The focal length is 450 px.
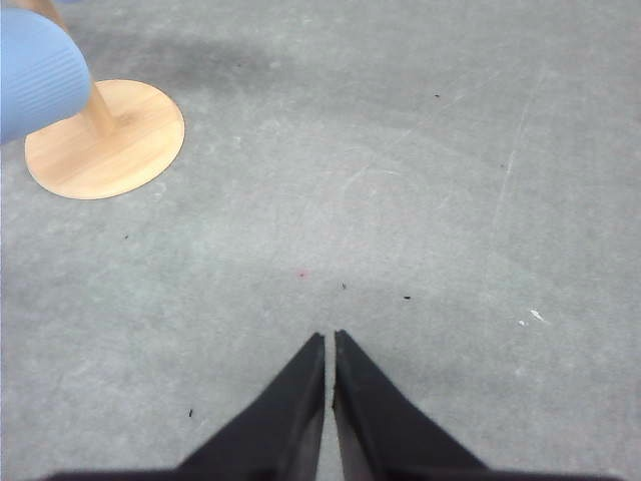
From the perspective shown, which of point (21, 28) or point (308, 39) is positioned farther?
point (308, 39)

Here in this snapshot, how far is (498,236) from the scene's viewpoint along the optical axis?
0.404 metres

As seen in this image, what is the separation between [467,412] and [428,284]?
102 mm

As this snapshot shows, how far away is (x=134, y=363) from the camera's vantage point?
1.116ft

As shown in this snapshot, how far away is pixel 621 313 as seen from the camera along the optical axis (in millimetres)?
371

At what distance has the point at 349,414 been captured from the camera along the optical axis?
0.083 metres

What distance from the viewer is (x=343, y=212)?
414 mm

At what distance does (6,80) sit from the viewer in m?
0.278

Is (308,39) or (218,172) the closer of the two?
(218,172)

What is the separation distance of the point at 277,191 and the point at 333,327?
0.465ft

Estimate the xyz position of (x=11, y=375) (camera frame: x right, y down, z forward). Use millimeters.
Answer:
(-234, 100, 333)

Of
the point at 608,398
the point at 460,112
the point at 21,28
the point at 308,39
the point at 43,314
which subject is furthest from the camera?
the point at 308,39

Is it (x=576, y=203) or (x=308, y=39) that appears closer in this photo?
(x=576, y=203)

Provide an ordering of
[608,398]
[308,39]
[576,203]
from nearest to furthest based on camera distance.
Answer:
[608,398]
[576,203]
[308,39]

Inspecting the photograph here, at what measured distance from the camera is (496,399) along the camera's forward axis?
0.333 metres

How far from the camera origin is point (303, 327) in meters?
0.358

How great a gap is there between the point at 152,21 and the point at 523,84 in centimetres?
44.0

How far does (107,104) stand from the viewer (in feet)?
1.522

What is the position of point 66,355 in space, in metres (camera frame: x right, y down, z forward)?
(-0.197, 0.087, 0.342)

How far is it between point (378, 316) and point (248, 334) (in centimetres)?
10.3

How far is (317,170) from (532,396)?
26.4 cm

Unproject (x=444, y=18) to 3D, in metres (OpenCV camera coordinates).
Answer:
(0.143, -0.274, 0.566)
